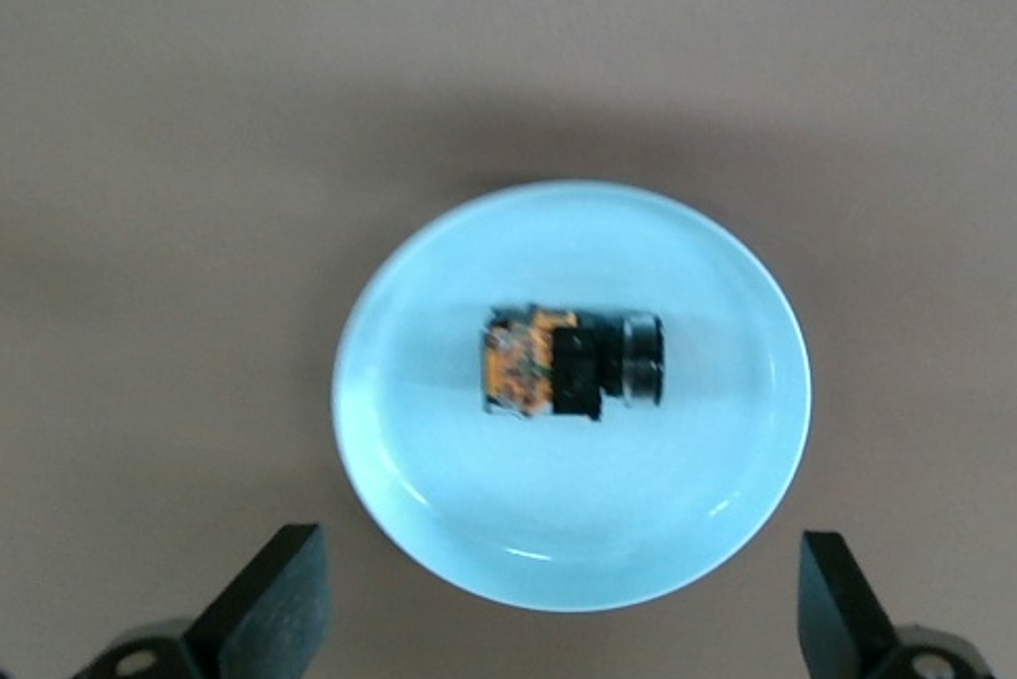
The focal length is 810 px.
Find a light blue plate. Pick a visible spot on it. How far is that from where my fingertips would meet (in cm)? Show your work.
Where the fingertips would meet: at (570, 550), depth ≈ 16.4 cm
Light blue plate: at (546, 512), depth ≈ 34.3 cm
Ahead = object depth − fingertip depth = 34.3 − 16.4 = 17.9 cm
Right of the fingertips ≈ -2.2 cm
Down from the fingertips ≈ 4.9 cm
Distance = √(ahead² + right² + down²) = √(17.9² + (-2.2)² + 4.9²) = 18.7 cm
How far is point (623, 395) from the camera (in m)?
0.311
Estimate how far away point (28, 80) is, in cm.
28.1
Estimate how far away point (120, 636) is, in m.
0.345
